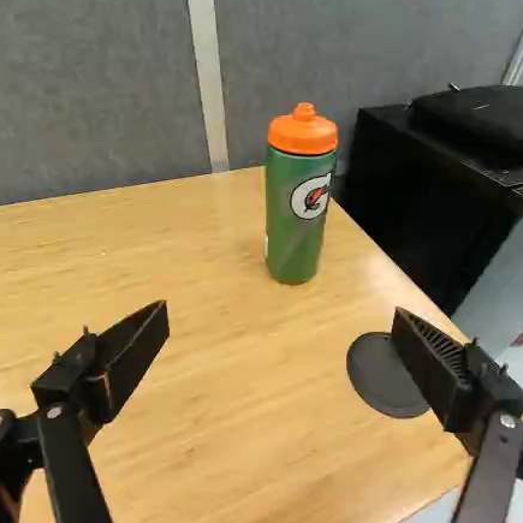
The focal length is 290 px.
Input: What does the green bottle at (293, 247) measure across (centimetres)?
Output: About 7.4 centimetres
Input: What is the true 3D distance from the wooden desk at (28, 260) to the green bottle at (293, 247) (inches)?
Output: About 15.7 inches
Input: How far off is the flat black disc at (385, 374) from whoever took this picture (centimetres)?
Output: About 31.9 centimetres
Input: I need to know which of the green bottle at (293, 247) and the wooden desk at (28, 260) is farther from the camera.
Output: The wooden desk
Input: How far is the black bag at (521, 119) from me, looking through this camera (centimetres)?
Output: About 50.4 centimetres
